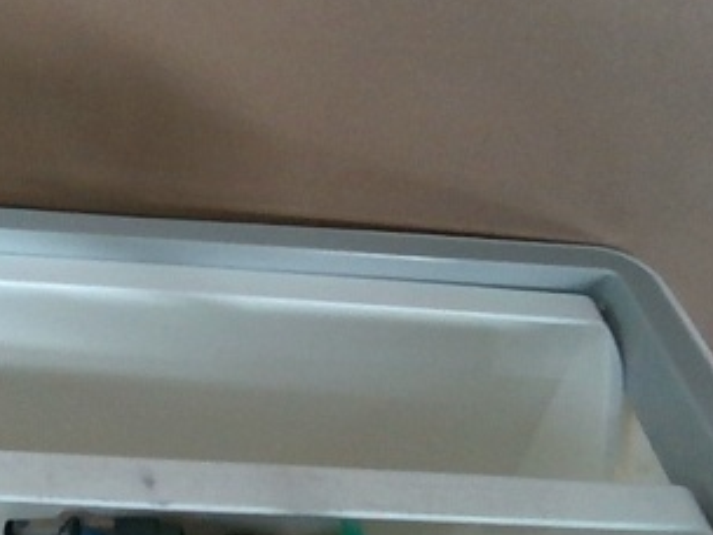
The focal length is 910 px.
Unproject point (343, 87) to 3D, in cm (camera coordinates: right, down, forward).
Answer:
(-0.4, -4.4, 23.2)

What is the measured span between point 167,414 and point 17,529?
79mm

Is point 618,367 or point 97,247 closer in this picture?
point 97,247

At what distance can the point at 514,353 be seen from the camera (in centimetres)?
25.5

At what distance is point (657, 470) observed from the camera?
232 mm

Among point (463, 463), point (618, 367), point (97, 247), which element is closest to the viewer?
point (97, 247)

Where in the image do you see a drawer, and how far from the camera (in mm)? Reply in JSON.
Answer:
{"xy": [155, 346], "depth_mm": 240}

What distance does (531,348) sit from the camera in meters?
0.255

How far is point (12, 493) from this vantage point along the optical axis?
0.172 m

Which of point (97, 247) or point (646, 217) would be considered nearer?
point (97, 247)

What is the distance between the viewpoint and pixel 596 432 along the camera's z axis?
254 millimetres

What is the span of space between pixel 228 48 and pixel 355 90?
3.3 cm

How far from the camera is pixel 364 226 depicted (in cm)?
25.8

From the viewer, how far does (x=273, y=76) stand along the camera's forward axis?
8.97 inches

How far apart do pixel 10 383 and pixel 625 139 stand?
176 mm

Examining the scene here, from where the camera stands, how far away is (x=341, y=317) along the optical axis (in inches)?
9.52

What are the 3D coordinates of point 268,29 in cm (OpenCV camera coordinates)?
(-2.2, -5.7, 22.0)

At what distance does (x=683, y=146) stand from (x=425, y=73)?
0.072 m
